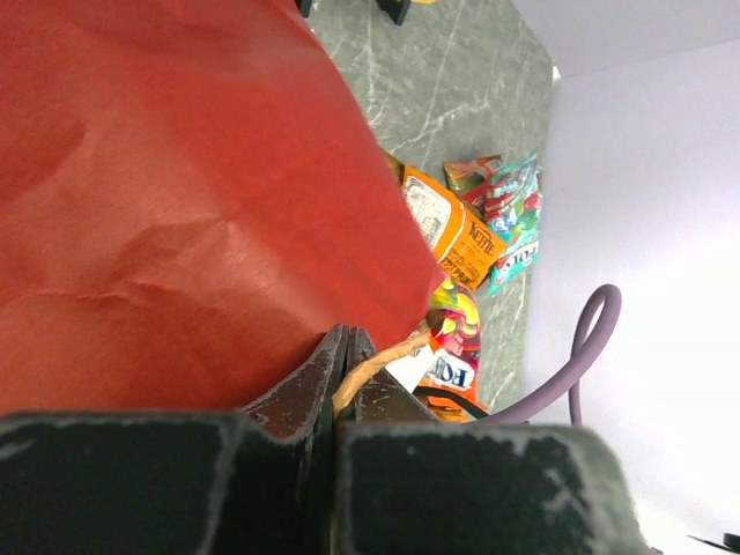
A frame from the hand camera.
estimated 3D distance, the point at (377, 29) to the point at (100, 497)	55.6cm.
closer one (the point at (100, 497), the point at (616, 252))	The point at (100, 497).
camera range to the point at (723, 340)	70.8cm.
